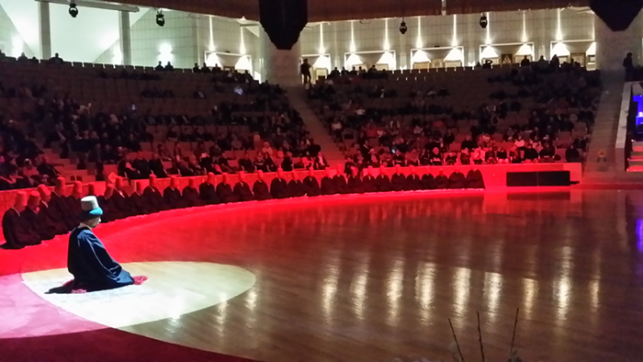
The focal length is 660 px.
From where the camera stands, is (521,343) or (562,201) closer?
(521,343)

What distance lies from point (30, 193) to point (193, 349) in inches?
254

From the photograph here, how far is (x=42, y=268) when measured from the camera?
7.27 meters

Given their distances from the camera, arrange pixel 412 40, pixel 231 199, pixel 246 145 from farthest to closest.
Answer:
pixel 412 40 → pixel 246 145 → pixel 231 199

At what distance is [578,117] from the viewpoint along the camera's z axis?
20.6 metres

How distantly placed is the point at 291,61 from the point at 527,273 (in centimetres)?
2109

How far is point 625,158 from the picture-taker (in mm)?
18656

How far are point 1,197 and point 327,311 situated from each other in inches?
262

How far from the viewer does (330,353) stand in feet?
13.1

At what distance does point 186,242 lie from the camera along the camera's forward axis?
9031 mm

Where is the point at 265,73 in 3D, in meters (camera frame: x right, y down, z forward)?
(-2.27, -4.31, 26.61)

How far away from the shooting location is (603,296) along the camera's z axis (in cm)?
516

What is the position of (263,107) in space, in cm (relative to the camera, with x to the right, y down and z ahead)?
(-194, -245, 2195)

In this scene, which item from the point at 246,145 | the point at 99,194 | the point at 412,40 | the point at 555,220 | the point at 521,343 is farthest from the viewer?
the point at 412,40

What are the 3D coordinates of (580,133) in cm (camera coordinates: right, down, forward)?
(787, -144, 2006)

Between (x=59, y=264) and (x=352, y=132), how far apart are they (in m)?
14.5

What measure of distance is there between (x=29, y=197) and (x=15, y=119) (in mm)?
7075

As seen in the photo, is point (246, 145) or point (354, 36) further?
point (354, 36)

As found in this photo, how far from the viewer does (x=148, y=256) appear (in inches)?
310

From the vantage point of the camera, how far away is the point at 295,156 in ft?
63.0

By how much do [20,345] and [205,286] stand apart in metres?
1.92

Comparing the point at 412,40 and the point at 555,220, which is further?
the point at 412,40

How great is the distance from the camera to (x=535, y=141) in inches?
775
